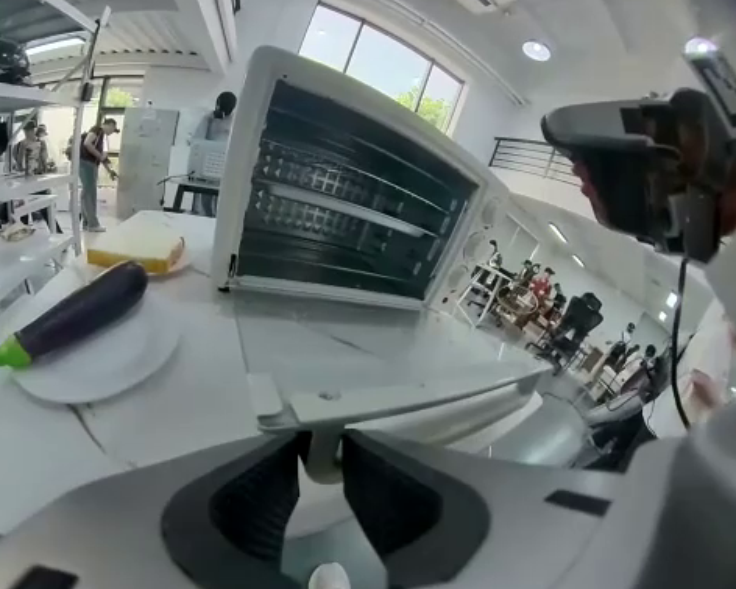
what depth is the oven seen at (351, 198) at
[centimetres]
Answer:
29.1 centimetres
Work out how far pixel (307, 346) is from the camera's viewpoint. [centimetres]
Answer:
23.2 centimetres
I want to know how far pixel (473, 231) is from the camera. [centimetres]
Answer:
37.9 centimetres
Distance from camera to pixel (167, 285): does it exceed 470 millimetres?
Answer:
no
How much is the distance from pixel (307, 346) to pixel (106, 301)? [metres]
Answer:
0.197 metres
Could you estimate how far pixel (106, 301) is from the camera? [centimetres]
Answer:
12.3 centimetres
